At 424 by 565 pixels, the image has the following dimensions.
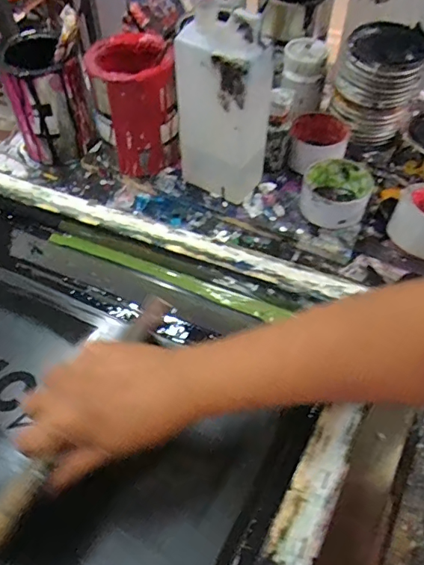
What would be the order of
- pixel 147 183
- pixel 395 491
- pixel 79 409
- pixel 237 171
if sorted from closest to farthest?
pixel 79 409, pixel 395 491, pixel 237 171, pixel 147 183

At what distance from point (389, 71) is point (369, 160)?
0.118 meters

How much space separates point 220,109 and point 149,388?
1.102 ft

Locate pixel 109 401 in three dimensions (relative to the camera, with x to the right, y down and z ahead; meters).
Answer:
(-0.073, 0.085, 0.333)

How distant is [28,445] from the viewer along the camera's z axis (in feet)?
1.107

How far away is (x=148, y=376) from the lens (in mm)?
343

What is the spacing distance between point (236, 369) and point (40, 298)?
11.41 inches

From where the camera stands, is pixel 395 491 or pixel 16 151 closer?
pixel 395 491

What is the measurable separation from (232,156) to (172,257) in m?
0.151

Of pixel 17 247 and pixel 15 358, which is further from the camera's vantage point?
pixel 17 247

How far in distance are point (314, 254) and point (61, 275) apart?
306mm

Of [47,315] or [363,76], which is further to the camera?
[363,76]

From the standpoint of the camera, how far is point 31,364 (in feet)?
1.577

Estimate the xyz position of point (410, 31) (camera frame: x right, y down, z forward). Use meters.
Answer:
(0.243, -0.307, 0.591)

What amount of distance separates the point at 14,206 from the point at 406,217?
481 mm

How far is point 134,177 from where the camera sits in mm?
667

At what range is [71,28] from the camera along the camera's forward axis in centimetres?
57.6

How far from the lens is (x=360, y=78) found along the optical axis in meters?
0.604

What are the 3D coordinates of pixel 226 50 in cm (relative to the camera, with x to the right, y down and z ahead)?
(1.4, -23.1, 47.7)

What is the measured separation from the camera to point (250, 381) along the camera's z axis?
0.336 meters

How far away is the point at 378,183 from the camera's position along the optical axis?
649mm

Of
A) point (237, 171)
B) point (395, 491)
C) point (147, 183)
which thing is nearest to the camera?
point (395, 491)

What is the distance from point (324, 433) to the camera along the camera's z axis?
367 mm
